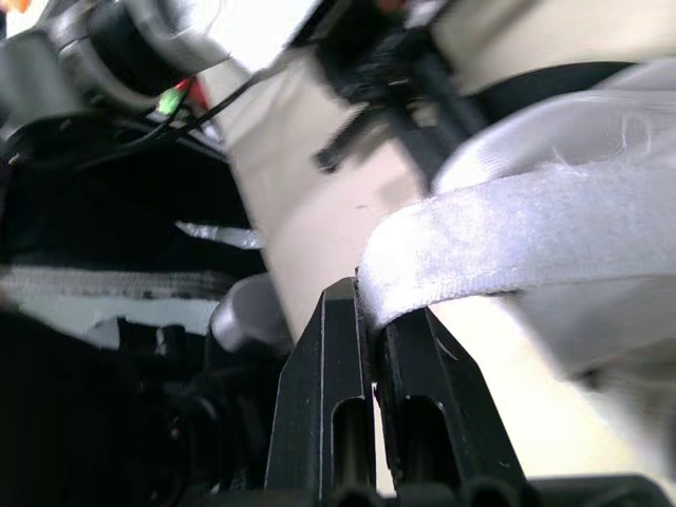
closest to lens, the spot at pixel (x=380, y=91) or the spot at pixel (x=264, y=207): The spot at pixel (x=380, y=91)
the spot at pixel (x=308, y=271) depth value: 24.4 cm
the spot at pixel (x=404, y=18) to the spot at pixel (x=380, y=91) dist: 2.8 cm
